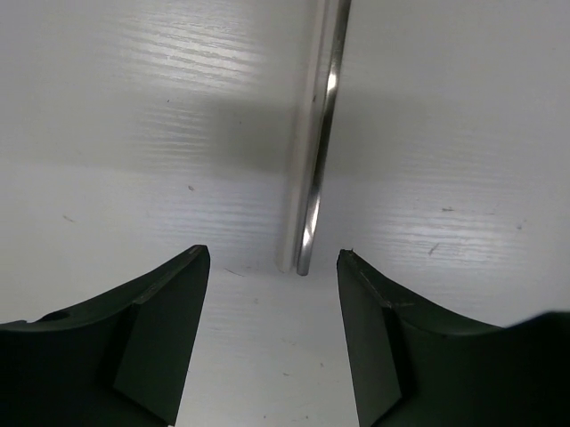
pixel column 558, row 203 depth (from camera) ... 0.19 m
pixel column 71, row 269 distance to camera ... 0.20 m
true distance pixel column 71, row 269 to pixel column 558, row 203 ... 0.28 m
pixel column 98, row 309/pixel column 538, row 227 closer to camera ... pixel column 98, row 309
